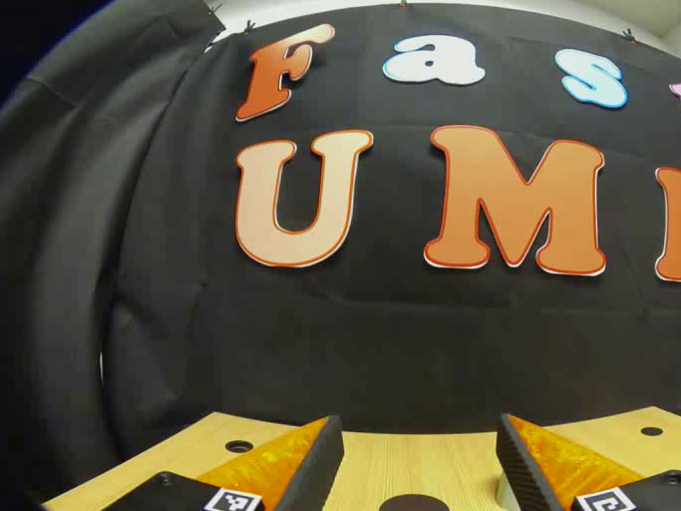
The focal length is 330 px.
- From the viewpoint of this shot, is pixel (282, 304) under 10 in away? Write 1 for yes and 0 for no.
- 0
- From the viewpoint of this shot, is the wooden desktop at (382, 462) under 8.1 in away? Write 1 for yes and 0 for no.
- 0
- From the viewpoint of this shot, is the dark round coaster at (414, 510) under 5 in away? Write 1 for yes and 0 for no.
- 0
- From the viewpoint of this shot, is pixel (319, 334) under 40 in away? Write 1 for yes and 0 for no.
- 1
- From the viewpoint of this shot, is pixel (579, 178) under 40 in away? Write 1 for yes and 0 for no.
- 1
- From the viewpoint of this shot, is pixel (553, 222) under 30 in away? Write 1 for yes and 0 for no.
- 1
